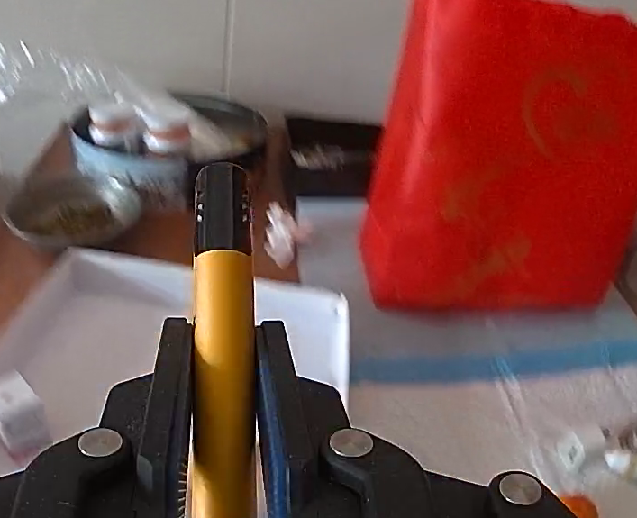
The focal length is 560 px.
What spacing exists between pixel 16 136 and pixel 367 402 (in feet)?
2.380

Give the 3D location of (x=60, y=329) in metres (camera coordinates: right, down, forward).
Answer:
(-0.216, 0.064, 0.435)

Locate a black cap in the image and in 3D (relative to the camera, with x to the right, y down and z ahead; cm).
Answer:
(222, 210), at (-2.2, -1.1, 12.8)

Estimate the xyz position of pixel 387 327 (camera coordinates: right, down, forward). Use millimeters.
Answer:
(65, 63, 511)

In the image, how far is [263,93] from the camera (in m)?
0.843

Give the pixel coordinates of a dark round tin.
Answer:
(227,123)

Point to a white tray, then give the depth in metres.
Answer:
(101, 303), 0.472 metres

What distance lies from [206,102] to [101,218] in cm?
29.8

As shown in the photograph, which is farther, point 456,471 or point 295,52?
point 295,52

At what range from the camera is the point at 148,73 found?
792mm

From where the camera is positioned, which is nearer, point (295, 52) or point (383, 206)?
point (383, 206)

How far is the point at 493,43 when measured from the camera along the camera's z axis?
38.3 centimetres

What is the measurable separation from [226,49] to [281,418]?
796 millimetres

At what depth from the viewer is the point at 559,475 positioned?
38.6 centimetres

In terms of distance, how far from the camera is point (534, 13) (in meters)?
0.369

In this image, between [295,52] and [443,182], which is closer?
[443,182]

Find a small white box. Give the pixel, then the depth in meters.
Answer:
(14, 410), 0.301 meters

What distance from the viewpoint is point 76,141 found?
2.003 feet

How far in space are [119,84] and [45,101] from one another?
115 millimetres

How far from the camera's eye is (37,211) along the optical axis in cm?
55.4

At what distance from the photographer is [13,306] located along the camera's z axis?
441 millimetres
